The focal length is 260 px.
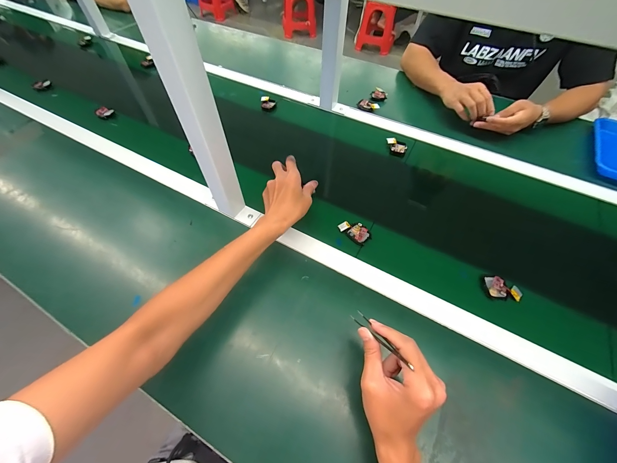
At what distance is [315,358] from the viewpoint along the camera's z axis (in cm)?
38.9

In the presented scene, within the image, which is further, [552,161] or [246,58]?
[246,58]

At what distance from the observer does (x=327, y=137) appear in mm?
857

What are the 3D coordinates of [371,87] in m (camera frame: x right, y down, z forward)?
(0.200, -0.455, 0.826)

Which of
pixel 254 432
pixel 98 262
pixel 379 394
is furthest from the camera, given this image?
pixel 98 262

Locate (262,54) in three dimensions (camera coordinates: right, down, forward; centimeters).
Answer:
(-16.8, -64.5, 94.8)

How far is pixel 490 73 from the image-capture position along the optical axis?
0.820 meters

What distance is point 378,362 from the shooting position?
311 millimetres

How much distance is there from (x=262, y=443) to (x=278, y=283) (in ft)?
0.718

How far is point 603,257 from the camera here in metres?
0.904

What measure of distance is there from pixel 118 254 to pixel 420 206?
1.234m

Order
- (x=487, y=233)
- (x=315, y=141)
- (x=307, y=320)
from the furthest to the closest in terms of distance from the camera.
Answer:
(x=487, y=233), (x=315, y=141), (x=307, y=320)

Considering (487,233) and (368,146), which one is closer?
(368,146)

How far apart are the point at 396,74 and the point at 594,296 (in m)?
1.065

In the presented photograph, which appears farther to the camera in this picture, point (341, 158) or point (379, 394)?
point (341, 158)

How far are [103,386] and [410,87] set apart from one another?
3.198ft

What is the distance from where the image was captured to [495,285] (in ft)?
1.463

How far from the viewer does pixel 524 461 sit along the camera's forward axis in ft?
1.105

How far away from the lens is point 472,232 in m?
1.309

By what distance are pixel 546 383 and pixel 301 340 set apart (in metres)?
0.361

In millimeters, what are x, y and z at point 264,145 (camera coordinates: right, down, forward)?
(-134, -264, 800)

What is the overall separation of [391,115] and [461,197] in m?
0.825

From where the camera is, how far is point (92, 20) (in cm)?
95.9
